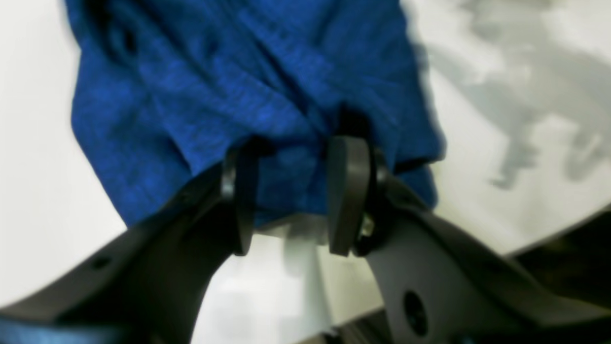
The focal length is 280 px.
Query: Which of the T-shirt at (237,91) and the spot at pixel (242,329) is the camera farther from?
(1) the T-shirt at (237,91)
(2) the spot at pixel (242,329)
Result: 2
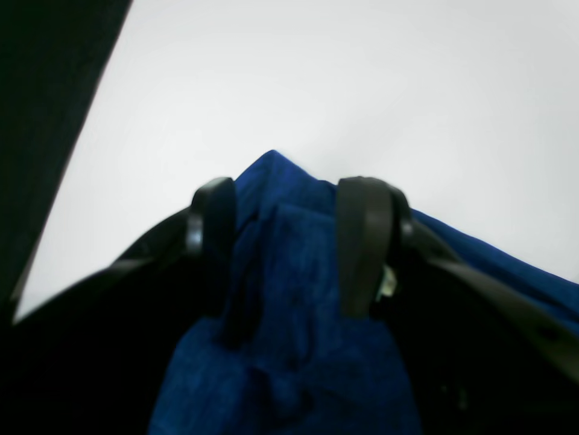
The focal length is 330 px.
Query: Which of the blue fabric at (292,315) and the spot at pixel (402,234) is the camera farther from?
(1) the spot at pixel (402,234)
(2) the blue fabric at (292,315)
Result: 2
